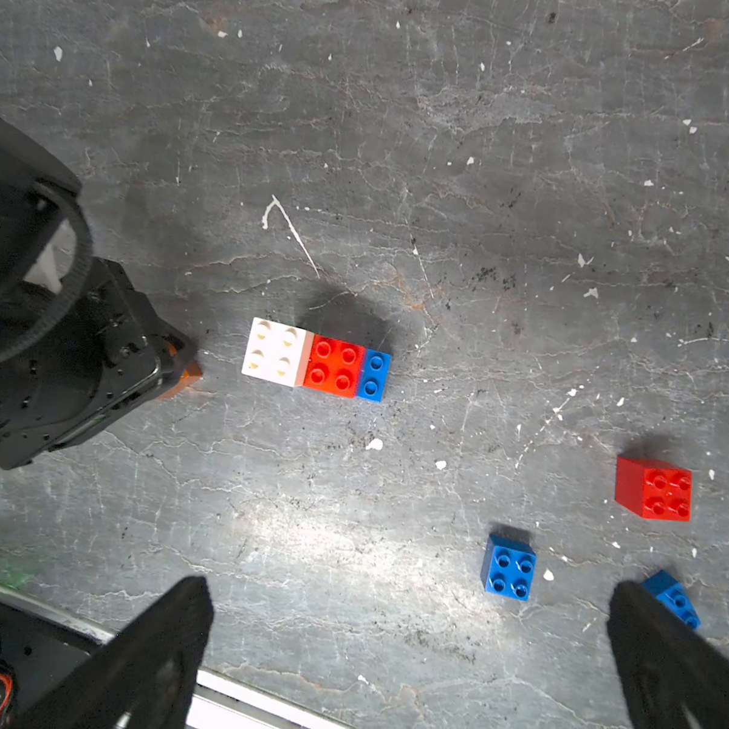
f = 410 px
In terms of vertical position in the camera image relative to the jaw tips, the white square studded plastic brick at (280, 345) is further up.
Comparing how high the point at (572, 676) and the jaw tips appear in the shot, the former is lower.
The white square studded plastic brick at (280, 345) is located 17.2 centimetres from the end effector's fingertips.
